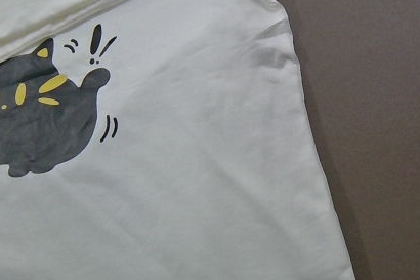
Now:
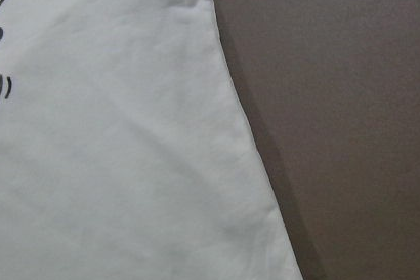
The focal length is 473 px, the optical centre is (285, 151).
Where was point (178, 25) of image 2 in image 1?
[267, 84]
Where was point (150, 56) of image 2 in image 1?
[240, 112]
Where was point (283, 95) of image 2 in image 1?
[360, 161]
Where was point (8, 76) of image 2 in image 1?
[114, 117]
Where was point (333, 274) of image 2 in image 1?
out of view
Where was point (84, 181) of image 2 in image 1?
[180, 220]
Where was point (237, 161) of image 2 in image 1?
[316, 219]
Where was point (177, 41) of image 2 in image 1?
[265, 100]
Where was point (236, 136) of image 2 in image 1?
[316, 196]
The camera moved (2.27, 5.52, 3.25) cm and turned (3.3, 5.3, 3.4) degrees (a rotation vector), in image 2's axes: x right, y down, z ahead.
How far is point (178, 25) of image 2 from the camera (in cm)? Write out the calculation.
Match in image 1: (267, 84)
Lens distortion: small
With the camera's turn undone = (267, 84) rotated by (-3.3, -5.3, -3.4) degrees = (220, 114)
Disparity in y = 114 - 25 = 89 px
Pixels from centre = 114 - 151 = -37 px
Depth = (focal length · move down - pixels from centre · move ahead) / disparity = (473 · 5.52 - (-37) · 3.25) / 89 = (2610.96 - (-120.25)) / 89 = 2731.21 / 89 = 30.7 cm
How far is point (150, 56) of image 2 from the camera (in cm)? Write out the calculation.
Match in image 1: (240, 112)
Lens distortion: small
With the camera's turn undone = (240, 112) rotated by (-3.3, -5.3, -3.4) degrees = (194, 143)
Disparity in y = 143 - 56 = 87 px
Pixels from centre = 143 - 151 = -8 px
Depth = (focal length · move down - pixels from centre · move ahead) / disparity = (473 · 5.52 - (-8) · 3.25) / 87 = (2610.96 - (-26)) / 87 = 2636.96 / 87 = 30.3 cm
